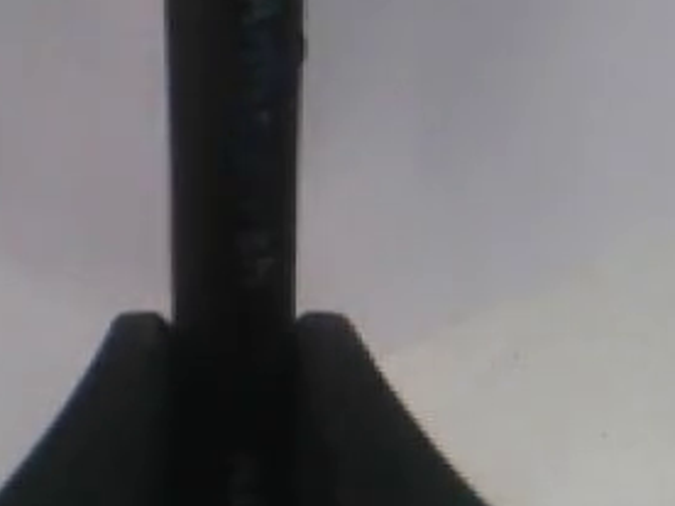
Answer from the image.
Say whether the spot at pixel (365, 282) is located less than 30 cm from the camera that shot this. yes
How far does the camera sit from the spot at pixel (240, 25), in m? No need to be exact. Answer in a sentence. The z-distance from the camera to the spot at pixel (240, 25) is 0.09 m.
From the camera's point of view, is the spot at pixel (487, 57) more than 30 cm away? no
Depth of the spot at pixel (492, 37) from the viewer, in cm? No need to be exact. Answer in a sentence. The distance between the lens and the spot at pixel (492, 37) is 13 cm.
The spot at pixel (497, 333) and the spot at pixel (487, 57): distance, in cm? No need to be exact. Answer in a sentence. From the spot at pixel (497, 333) to the spot at pixel (487, 57) it is 4 cm.
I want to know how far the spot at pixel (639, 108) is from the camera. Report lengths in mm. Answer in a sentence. The depth of the spot at pixel (639, 108) is 139 mm.
